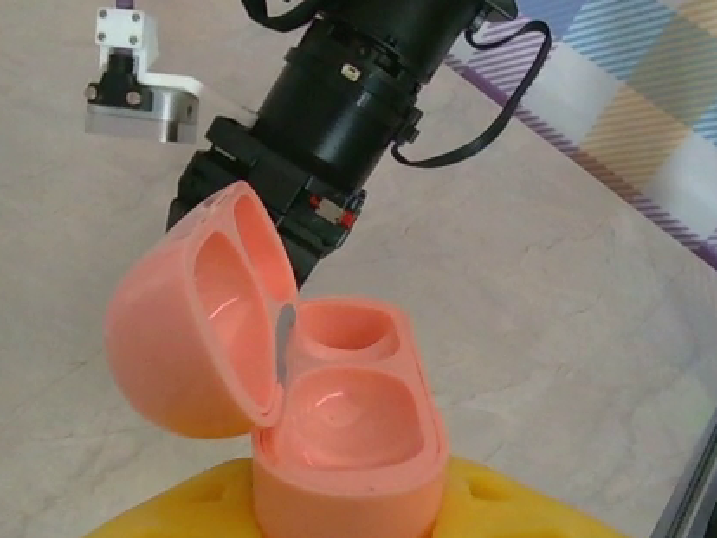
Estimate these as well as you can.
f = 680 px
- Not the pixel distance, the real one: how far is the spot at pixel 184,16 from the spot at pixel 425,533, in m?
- 0.634 m
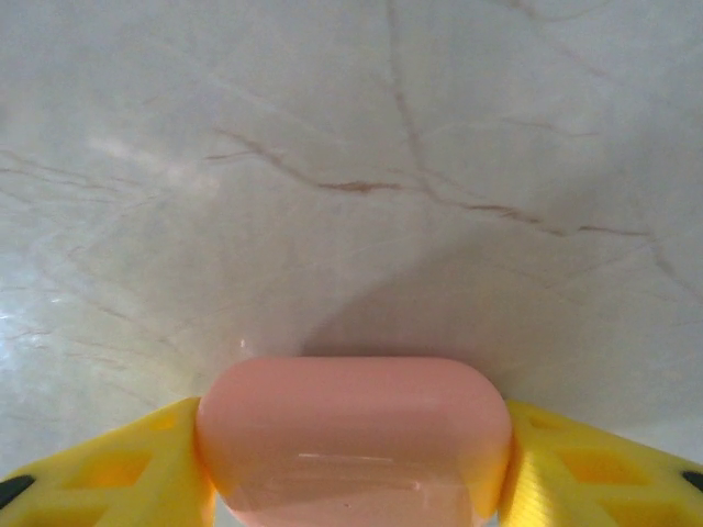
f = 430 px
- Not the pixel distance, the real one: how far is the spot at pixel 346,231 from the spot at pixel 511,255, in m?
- 0.028 m
